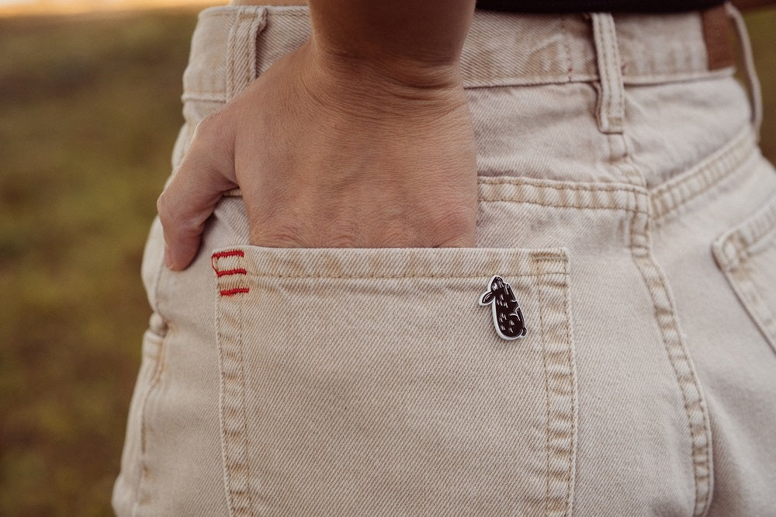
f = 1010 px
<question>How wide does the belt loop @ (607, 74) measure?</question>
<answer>roughly 1.0 cm</answer>
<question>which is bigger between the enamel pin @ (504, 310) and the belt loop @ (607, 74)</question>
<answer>the belt loop</answer>
